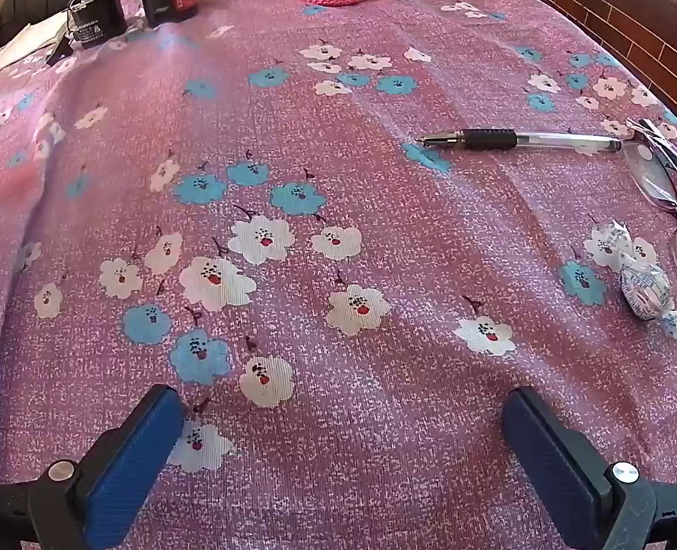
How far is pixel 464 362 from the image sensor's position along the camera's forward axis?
12.0cm

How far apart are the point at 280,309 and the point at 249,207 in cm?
5.1

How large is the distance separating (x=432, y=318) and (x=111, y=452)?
0.106m

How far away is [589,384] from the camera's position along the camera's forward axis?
0.371 ft

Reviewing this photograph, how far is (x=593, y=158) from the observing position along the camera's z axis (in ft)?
0.599

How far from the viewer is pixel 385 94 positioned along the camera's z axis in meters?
0.208

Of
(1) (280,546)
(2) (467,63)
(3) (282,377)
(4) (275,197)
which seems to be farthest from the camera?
(2) (467,63)

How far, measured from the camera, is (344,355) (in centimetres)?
12.3

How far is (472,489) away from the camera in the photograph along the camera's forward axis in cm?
9.7

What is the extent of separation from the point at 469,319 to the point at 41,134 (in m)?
0.279

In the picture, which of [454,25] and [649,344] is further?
[454,25]

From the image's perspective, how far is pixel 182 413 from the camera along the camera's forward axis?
0.359 feet

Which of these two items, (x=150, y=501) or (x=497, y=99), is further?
(x=497, y=99)

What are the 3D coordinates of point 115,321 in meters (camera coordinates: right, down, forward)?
(-0.086, 0.018, 0.131)

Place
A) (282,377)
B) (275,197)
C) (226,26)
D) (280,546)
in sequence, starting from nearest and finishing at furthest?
(280,546), (282,377), (275,197), (226,26)

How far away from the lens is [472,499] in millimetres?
95

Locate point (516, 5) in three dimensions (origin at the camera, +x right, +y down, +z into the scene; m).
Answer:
(0.187, -0.283, 0.301)

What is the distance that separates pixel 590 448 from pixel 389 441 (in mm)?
58

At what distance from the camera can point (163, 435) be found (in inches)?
3.66

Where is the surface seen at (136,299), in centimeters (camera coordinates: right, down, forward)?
(-7.8, 0.9, 13.6)

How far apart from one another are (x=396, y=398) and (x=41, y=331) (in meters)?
0.145

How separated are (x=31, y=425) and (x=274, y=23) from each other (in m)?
0.322

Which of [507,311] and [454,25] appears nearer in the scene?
[507,311]
